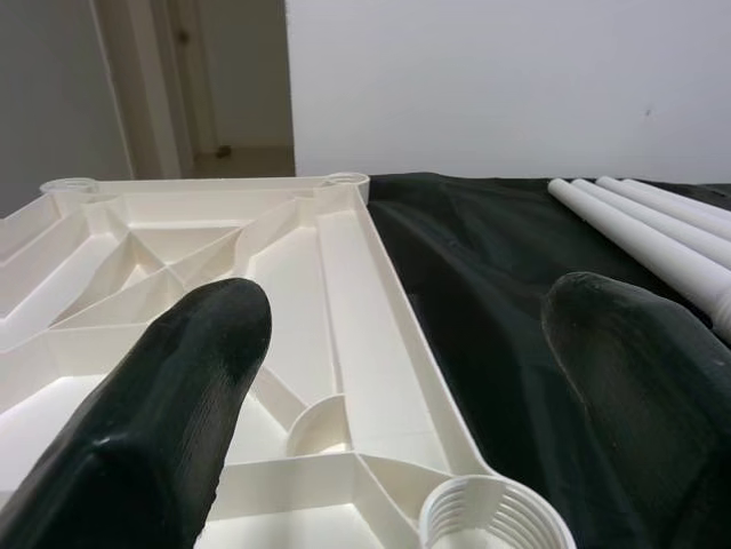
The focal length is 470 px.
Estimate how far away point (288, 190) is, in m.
0.56
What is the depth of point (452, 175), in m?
0.71
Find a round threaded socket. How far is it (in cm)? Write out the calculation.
Position in the image: (491, 516)
Endpoints: (420, 511), (555, 511)
Size in pixels = 555 − 420 = 135 px
True size ≈ 5.3 cm
Depth = focal length × true size ÷ size in pixels = 470 × 5.3 ÷ 135 = 18.5 cm
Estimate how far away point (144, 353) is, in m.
0.07
